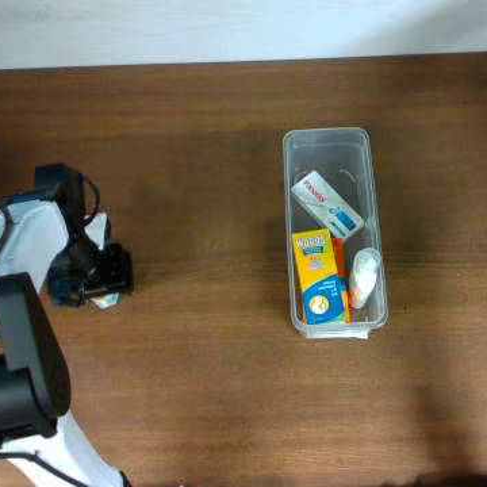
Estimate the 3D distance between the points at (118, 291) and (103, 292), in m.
0.02
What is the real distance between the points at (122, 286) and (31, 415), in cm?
35.3
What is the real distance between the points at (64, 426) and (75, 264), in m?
0.27
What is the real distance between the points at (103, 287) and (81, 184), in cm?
14.1
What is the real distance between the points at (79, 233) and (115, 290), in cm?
14.2
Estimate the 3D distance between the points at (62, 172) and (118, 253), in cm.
14.0
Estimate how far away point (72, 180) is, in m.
0.80
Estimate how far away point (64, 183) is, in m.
0.77
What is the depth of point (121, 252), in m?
0.86
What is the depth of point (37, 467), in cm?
56.1
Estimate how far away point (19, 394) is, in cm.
49.3
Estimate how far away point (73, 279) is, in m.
0.81
